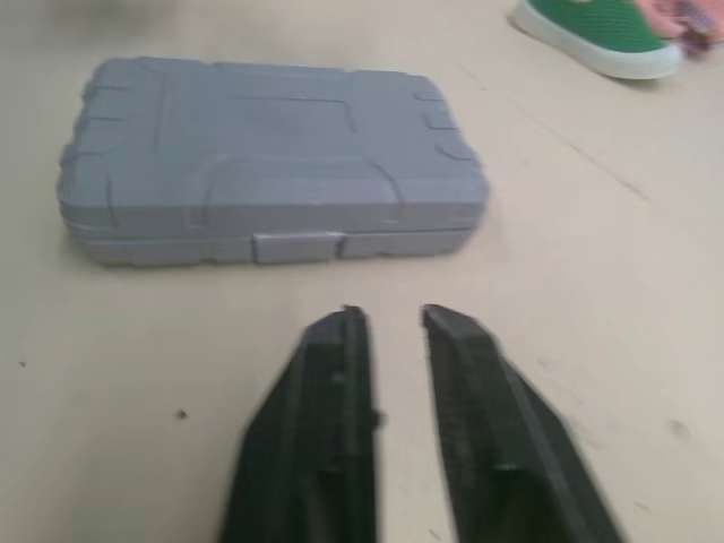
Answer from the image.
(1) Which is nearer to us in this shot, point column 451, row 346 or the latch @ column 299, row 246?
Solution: Point column 451, row 346
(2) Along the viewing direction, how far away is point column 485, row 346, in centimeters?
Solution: 7.5 cm
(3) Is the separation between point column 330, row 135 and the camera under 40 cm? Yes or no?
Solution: Yes
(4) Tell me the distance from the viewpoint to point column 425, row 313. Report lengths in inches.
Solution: 3.7 in
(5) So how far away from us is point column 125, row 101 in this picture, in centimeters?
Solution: 19.5 cm
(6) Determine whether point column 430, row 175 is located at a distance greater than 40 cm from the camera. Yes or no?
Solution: No
